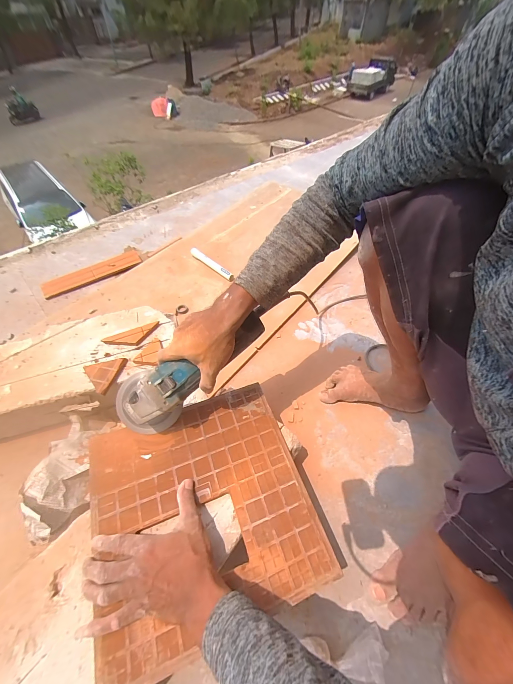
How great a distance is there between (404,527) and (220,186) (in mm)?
1535

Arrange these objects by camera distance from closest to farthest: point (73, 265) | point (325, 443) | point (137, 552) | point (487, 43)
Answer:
point (487, 43)
point (137, 552)
point (325, 443)
point (73, 265)

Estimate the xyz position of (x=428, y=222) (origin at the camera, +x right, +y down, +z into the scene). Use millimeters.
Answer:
(162, -113, 249)

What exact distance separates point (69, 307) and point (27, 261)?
0.38 metres

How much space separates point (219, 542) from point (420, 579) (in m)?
0.31

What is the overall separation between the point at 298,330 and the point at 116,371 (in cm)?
45.2

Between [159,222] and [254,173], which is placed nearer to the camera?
[159,222]

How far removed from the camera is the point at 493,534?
16.7 cm

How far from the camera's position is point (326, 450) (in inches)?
21.26

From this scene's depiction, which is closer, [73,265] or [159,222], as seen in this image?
[73,265]

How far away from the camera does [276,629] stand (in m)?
0.25

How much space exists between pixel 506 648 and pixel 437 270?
265mm

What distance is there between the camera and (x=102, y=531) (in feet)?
1.19

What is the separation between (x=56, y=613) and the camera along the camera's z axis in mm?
324

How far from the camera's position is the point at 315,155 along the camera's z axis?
157.6cm

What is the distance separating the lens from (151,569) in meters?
0.31

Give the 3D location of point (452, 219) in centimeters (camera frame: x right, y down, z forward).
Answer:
(17.7, -11.0, 23.8)

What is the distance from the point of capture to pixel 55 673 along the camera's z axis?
0.972 ft

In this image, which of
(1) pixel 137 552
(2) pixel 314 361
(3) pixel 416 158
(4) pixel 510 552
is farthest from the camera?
(2) pixel 314 361

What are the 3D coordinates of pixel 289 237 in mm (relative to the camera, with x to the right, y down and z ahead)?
(43, -138, 347)

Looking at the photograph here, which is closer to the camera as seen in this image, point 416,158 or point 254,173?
point 416,158

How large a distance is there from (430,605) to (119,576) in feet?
1.44

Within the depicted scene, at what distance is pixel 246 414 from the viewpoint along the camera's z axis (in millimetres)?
465
